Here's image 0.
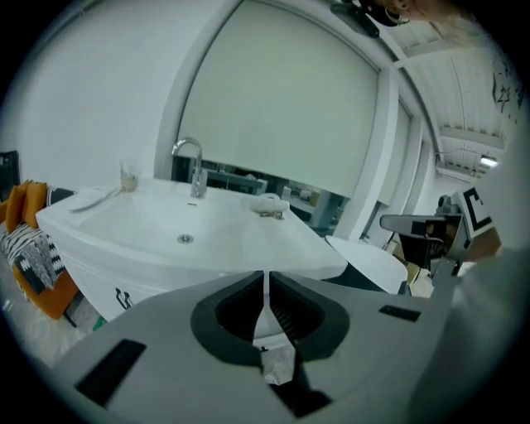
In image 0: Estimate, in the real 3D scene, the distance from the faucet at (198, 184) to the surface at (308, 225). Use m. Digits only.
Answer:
1.392
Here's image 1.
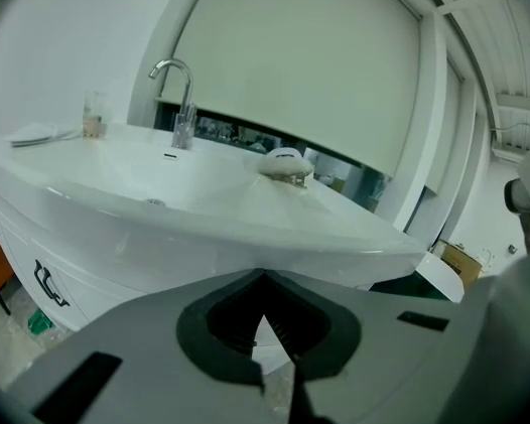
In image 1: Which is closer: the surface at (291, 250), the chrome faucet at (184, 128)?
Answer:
surface at (291, 250)
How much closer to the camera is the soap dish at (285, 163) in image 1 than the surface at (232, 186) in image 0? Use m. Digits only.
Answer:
0.915
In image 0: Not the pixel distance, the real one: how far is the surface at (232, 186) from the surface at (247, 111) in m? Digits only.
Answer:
0.823
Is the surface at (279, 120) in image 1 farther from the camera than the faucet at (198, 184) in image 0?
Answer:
Yes.
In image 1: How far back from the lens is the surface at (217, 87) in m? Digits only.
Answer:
0.528
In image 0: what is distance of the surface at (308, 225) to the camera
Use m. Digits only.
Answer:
1.554
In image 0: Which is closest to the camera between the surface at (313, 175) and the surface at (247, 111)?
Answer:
surface at (247, 111)
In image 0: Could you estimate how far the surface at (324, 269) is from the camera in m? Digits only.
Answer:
0.291
